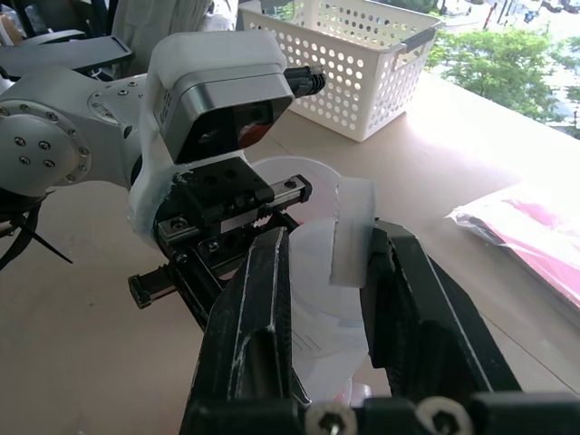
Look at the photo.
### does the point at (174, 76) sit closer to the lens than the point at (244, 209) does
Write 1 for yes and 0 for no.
1

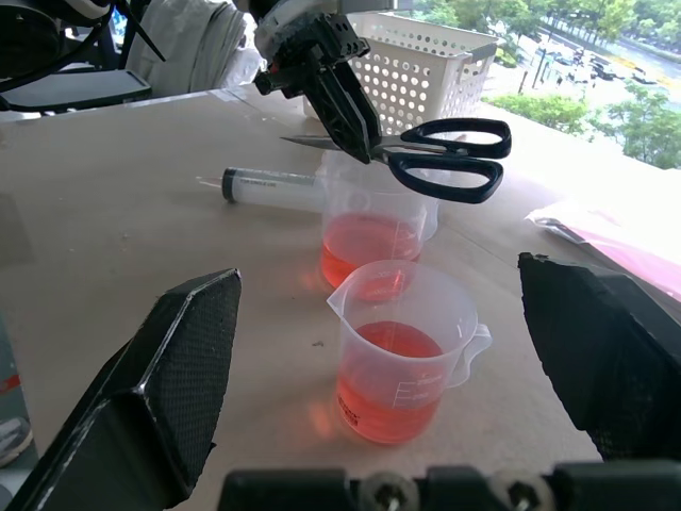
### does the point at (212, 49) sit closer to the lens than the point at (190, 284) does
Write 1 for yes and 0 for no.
0

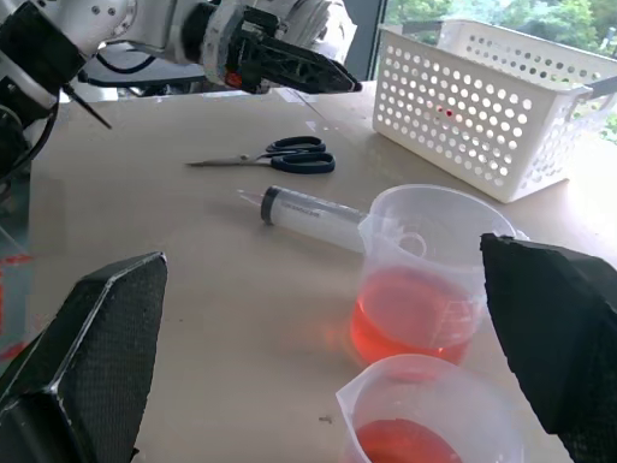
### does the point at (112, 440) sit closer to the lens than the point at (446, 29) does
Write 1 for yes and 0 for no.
1

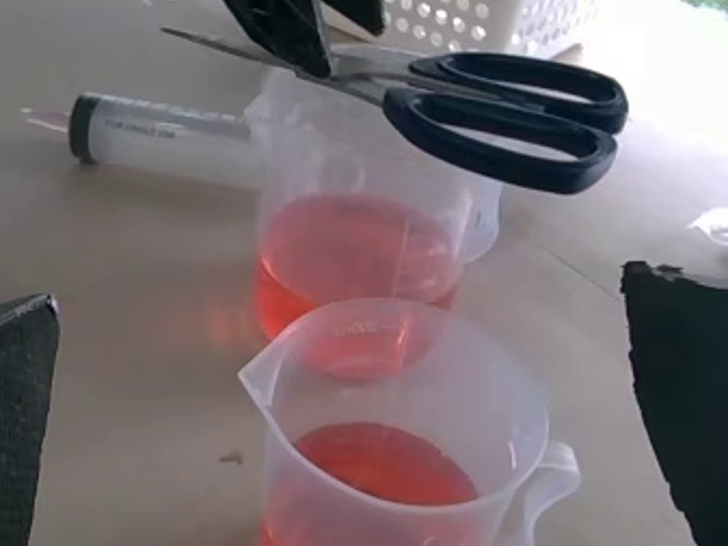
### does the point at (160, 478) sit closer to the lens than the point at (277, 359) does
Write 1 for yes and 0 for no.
0

